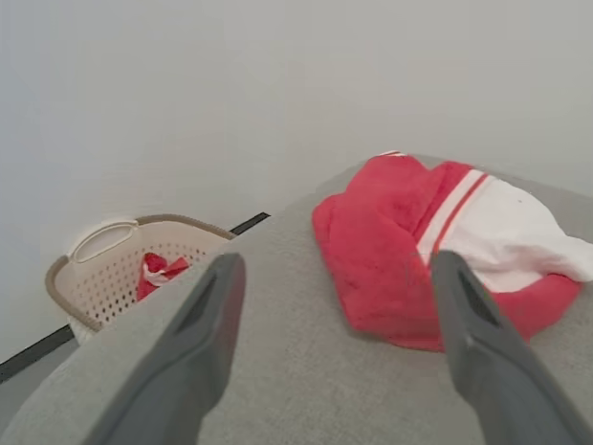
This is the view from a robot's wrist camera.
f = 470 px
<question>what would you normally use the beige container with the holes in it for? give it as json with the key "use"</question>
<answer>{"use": "holding laundry"}</answer>
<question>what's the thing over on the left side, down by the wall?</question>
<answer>a laundry basket</answer>
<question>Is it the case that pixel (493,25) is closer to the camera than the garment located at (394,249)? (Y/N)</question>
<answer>N</answer>
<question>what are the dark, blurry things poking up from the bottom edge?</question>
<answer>gripper fingers</answer>
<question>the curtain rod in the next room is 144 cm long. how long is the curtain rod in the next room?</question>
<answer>the curtain rod in the next room is 144 cm long.</answer>
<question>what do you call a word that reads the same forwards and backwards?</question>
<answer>a palindrome</answer>
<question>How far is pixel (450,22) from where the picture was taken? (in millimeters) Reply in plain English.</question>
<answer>I'd say 575 mm.</answer>
